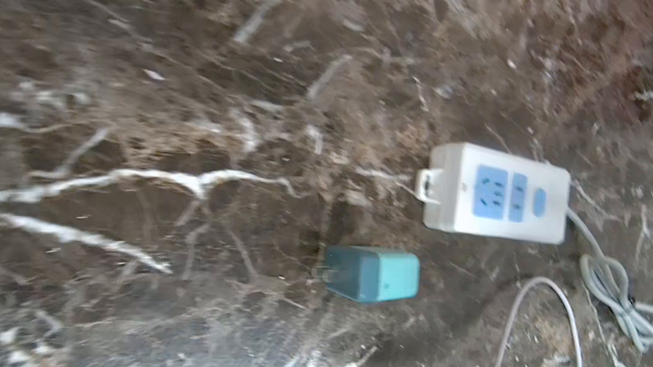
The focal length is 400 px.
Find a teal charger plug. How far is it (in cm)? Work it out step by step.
Position in the image: (365, 272)
Endpoints: (325, 273), (418, 277)
Span in pixels = √((418 − 325)² + (277 − 273)²) = 93 px
Real span ≈ 5.7 cm
Distance = focal length × real span / span in pixels = 400 × 5.7 / 93 = 24.5 cm
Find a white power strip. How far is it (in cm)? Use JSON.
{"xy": [489, 193], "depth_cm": 28.9}
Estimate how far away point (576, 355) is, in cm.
40.8
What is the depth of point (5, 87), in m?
0.183
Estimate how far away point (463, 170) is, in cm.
27.6
